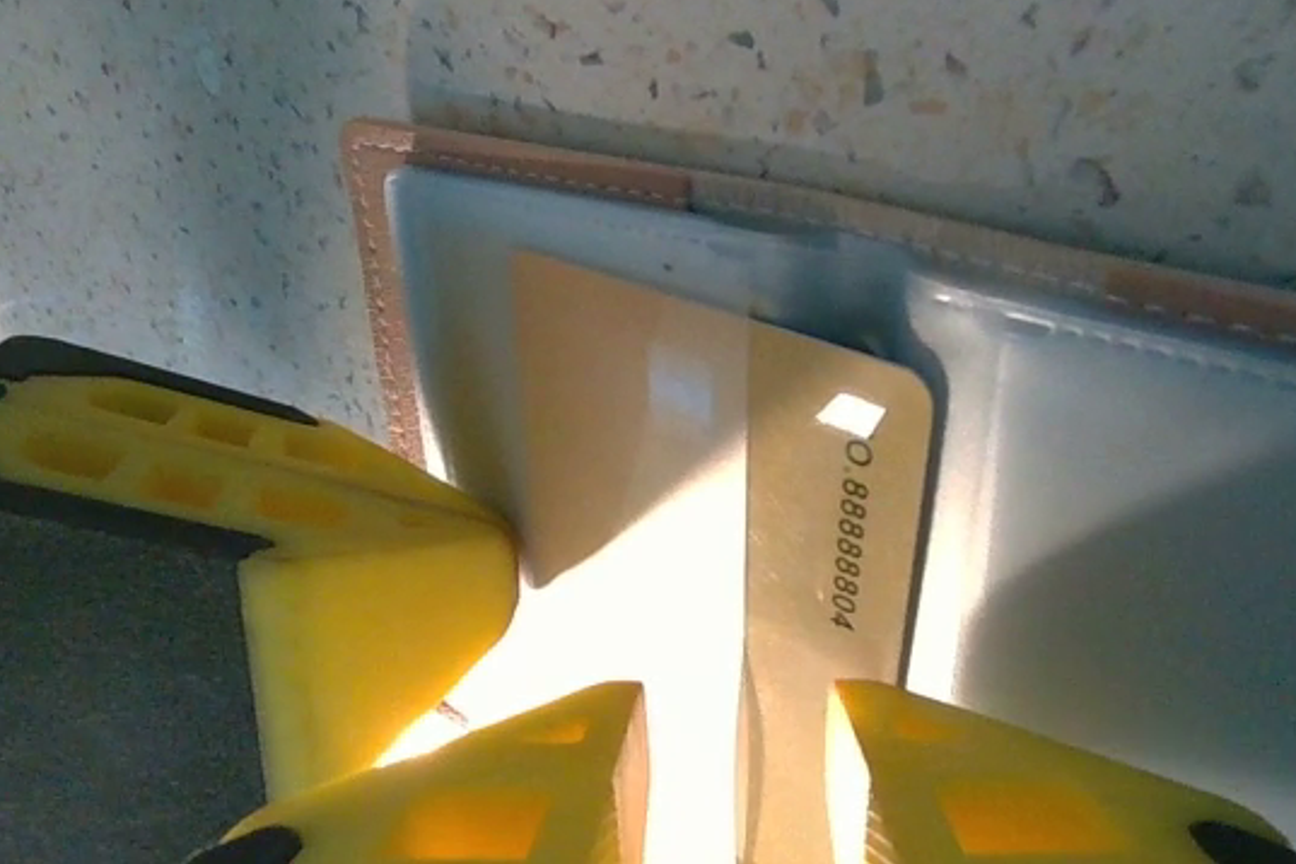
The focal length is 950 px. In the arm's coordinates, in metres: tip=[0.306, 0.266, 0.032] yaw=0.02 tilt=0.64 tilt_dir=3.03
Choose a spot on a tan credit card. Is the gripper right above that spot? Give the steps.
Tan credit card: pixel (780, 512)
Spot straight below the gripper: (826, 639)
Offset right in the image ≈ -0.006 m
Offset up in the image ≈ 0.014 m
Image right, in the arm's axes = (cos(yaw), sin(yaw)) = (cos(0.02), sin(0.02)) = (1.000, 0.020)
Image up, in the arm's axes = (-sin(yaw), cos(yaw)) = (-0.020, 1.000)
Move = offset right · image right + offset up · image up = -0.006 · (1.000, 0.020) + 0.014 · (-0.020, 1.000) = (-0.006, 0.014) m
Goal = tip + move = (0.306, 0.266) + (-0.006, 0.014) = (0.300, 0.280) m
Distance to move = √((-0.006)² + 0.014²) = 0.015 m
Lined up (within 0.02 m)? 0.015 < 0.02, so yes
